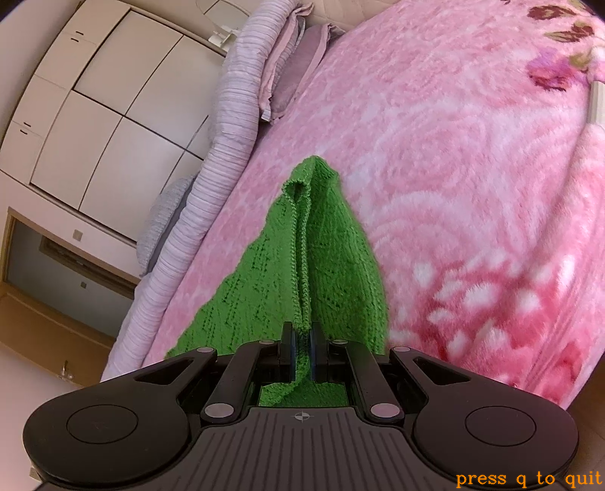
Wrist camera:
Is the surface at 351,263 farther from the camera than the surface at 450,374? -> yes
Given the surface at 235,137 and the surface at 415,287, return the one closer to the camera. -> the surface at 415,287
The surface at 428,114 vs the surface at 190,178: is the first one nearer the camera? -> yes
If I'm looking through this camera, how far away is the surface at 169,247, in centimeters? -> 84.1 centimetres
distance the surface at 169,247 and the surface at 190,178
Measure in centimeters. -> 27.8 centimetres
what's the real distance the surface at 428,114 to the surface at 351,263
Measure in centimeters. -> 18.4 centimetres
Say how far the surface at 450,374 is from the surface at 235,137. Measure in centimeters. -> 83.3 centimetres
